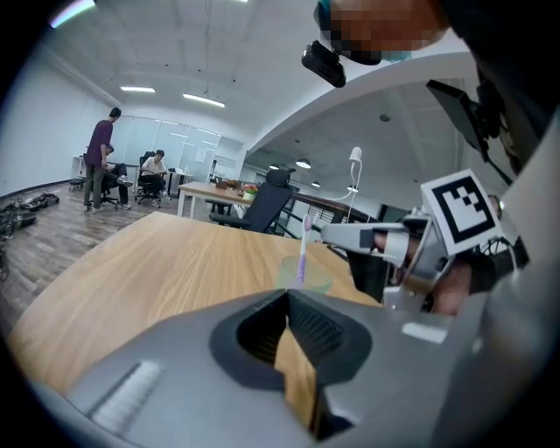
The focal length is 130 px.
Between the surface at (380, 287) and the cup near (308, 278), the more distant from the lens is the cup near (308, 278).
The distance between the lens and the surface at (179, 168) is 3.35 meters.
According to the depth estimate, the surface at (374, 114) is 1.96 meters from the camera.
